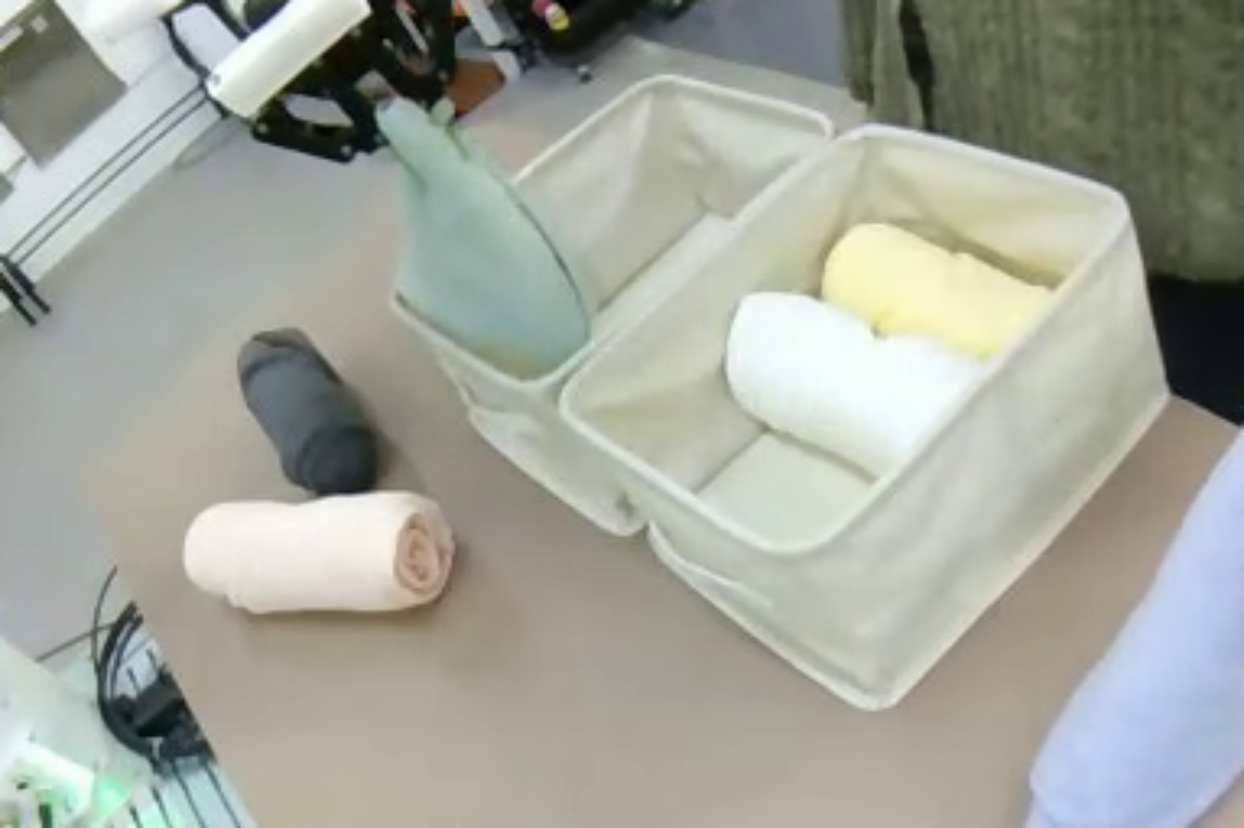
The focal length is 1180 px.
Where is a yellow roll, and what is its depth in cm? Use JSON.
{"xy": [898, 280], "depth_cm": 69.0}
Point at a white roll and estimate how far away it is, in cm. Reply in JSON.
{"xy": [839, 391], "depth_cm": 66.5}
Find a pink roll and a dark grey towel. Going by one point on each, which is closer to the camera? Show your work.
Pink roll: pixel (371, 553), depth ≈ 76.8 cm
Dark grey towel: pixel (313, 417), depth ≈ 89.0 cm
Compare the depths: 76.8 < 89.0
Answer: pink roll
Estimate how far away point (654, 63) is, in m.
2.98
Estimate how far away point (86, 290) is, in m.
3.77
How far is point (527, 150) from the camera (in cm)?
295.4
